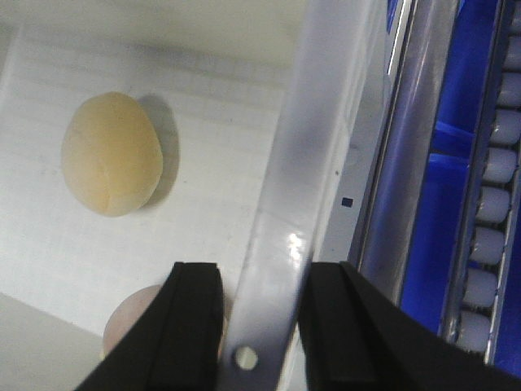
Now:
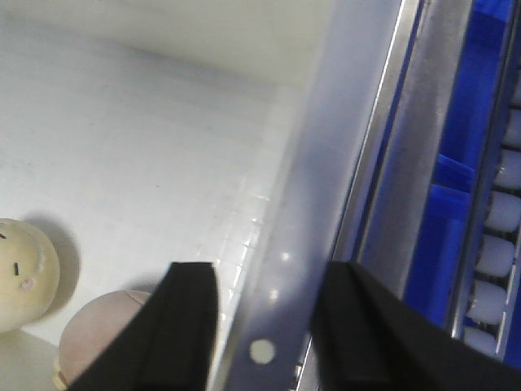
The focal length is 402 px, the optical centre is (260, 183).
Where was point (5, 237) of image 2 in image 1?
moved
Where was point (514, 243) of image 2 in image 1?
[510, 192]
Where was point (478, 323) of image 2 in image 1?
[480, 263]
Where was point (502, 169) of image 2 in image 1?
[497, 126]
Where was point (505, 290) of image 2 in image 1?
[502, 232]
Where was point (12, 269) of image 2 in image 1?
moved
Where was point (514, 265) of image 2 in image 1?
[510, 211]
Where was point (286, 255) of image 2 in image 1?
moved
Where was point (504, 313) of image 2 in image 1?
[502, 252]
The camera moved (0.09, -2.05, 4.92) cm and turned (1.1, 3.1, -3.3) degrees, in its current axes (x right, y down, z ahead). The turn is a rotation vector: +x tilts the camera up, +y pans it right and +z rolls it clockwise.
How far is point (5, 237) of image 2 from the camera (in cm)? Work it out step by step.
In image 1: it moved, so can't triangulate
Depth by eye ≈ 27.4 cm
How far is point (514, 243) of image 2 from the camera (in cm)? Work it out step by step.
In image 1: (510, 192)
Lens distortion: small
Corrected for the turn = (510, 192) rotated by (-1.1, -3.1, 3.3) degrees = (480, 213)
Parallax in x = 480 − 514 = -34 px
Pixels from centre = 480 − 260 = 220 px
Depth = (focal length × move right − pixels from centre × move ahead) ÷ parallax = (402 × 0.09 − 220 × 4.92) ÷ (-34) = (36.18 − 1082.4) ÷ (-34) = -1046.22 ÷ (-34) = 30.8 cm
